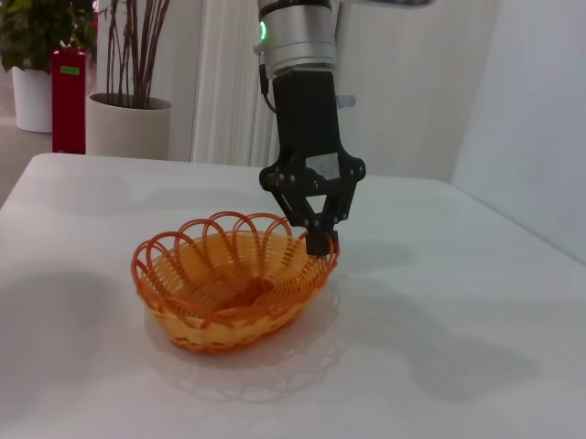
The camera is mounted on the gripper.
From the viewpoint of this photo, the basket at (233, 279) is 0.442 m away.
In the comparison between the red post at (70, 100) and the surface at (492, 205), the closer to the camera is the surface at (492, 205).
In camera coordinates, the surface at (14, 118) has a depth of 3.575 m.
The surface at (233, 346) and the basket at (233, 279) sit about 0.087 m from each other.
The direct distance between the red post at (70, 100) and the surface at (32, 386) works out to 2.981 m.
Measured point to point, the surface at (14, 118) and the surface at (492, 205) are 3.556 m apart.
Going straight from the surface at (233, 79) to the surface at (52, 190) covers 1.290 m.
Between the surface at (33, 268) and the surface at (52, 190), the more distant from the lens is the surface at (52, 190).
